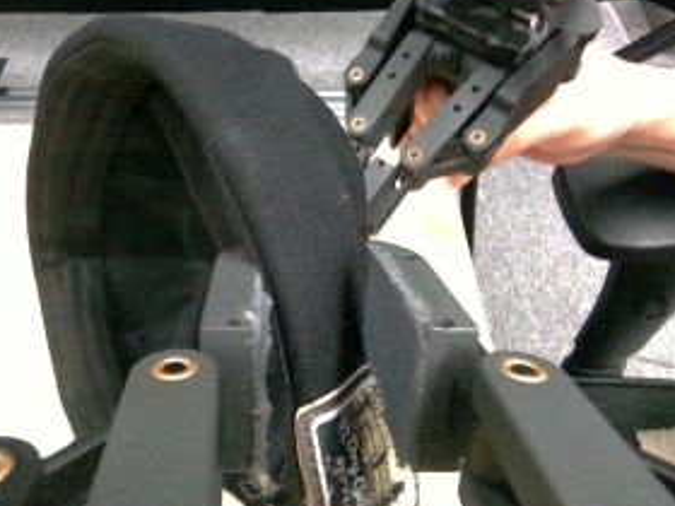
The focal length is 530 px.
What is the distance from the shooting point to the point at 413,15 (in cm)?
22.3

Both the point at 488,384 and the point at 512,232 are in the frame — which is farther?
the point at 512,232

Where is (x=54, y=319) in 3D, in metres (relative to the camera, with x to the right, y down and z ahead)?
(-0.107, 0.025, 0.186)

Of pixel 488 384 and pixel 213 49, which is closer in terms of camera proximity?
pixel 488 384

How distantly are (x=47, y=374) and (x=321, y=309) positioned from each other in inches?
9.38

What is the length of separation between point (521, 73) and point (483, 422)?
0.163 meters

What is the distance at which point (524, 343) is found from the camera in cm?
107.4

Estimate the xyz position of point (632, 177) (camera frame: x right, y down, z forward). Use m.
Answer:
(0.185, -0.048, 0.356)

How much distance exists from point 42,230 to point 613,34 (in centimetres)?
166.8

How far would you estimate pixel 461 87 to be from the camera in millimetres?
205

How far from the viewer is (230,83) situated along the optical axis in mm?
96

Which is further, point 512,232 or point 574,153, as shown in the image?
point 512,232

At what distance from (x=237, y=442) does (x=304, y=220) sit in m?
0.039

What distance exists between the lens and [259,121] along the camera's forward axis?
9.4 centimetres

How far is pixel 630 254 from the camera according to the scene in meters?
0.334

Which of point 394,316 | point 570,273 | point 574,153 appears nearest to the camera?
point 394,316

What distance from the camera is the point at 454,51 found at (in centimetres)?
21.5

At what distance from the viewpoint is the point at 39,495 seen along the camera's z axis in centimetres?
5.4

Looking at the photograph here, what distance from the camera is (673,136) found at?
0.989 feet

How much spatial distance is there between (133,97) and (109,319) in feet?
0.285

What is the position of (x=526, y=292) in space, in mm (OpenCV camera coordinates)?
(382, 82, 1129)

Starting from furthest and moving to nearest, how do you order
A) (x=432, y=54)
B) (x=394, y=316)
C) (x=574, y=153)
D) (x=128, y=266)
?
1. (x=574, y=153)
2. (x=432, y=54)
3. (x=128, y=266)
4. (x=394, y=316)
